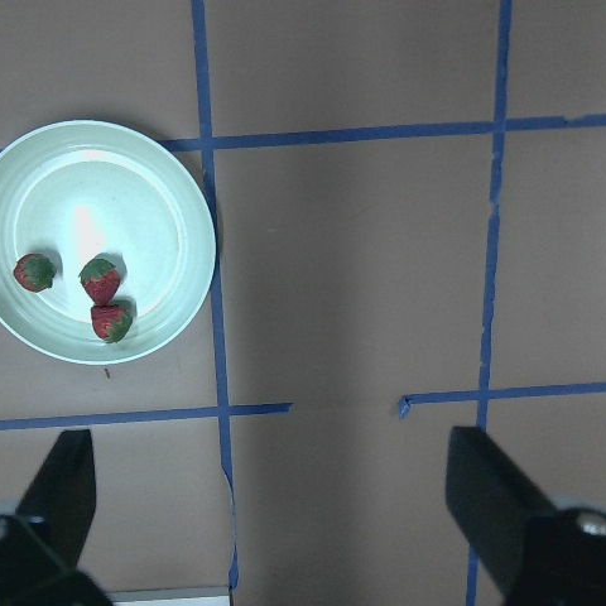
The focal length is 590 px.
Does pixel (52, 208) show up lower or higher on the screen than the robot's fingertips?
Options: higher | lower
higher
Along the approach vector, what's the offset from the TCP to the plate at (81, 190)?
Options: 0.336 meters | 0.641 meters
0.336 meters
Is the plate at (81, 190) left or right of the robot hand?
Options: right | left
left
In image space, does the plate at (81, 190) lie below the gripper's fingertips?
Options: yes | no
no
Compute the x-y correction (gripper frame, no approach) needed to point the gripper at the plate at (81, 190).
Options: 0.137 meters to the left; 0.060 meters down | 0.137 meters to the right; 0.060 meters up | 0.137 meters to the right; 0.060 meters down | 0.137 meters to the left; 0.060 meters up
0.137 meters to the left; 0.060 meters up
